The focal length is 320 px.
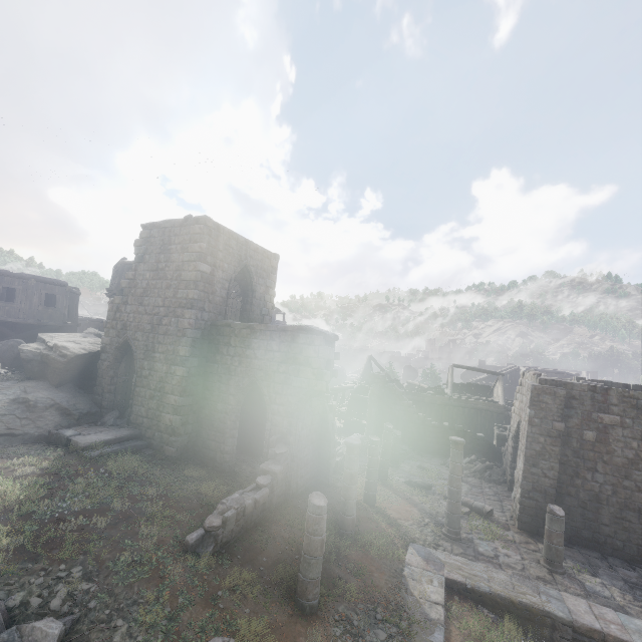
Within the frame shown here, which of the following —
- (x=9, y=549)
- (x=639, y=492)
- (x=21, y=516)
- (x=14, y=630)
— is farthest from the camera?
(x=639, y=492)

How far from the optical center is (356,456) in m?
11.4

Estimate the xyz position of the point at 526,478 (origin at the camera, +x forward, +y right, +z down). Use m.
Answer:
(14.45, 9.23, 7.11)

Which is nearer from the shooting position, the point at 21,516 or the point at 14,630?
the point at 14,630

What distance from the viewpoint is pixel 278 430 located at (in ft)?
41.4

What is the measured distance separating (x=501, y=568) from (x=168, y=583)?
11.2 metres

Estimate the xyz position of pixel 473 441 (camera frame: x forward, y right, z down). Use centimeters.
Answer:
(2411, 1149, 908)

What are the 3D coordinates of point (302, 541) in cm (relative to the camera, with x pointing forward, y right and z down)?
(1016, -59, 697)

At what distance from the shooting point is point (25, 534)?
7426 millimetres

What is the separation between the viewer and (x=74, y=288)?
1038 inches

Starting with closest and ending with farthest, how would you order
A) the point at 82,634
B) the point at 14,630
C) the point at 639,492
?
the point at 14,630, the point at 82,634, the point at 639,492

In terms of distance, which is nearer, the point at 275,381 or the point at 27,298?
the point at 275,381

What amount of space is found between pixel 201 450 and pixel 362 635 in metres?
9.16

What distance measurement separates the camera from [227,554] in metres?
8.79

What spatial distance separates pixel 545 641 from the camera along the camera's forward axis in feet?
29.2

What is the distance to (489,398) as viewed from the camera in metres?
33.5

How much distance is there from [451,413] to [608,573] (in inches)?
726

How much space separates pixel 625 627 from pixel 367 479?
28.1 feet

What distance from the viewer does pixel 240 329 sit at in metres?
14.0

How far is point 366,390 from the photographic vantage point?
110 feet

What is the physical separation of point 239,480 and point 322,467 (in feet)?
13.2

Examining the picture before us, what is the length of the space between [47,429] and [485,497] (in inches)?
840
